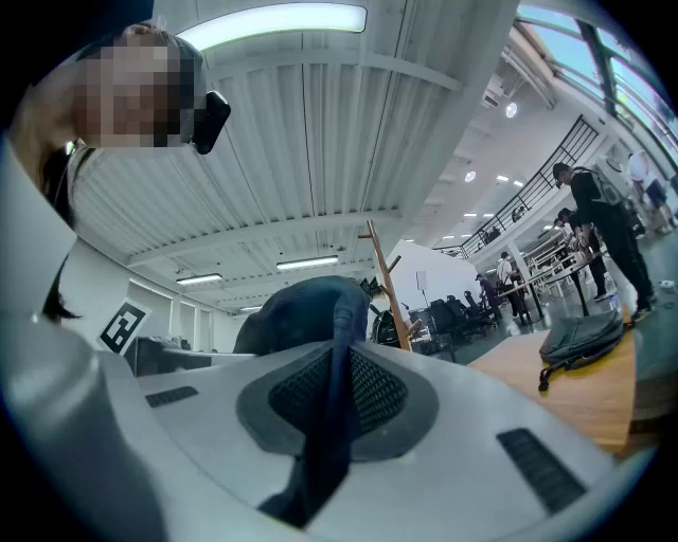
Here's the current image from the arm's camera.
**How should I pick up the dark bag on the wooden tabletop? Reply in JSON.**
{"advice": "Grip it by a strap or a fold of fabric and lift slowly, as its contents may shift."}

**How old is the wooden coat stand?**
I can't tell its age from the photo.

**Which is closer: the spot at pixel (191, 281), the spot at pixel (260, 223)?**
The spot at pixel (260, 223)

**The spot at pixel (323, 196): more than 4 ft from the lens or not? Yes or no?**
Yes

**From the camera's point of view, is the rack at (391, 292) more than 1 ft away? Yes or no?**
Yes

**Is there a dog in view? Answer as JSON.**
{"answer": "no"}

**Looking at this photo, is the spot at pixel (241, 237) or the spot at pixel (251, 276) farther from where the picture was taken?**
The spot at pixel (251, 276)

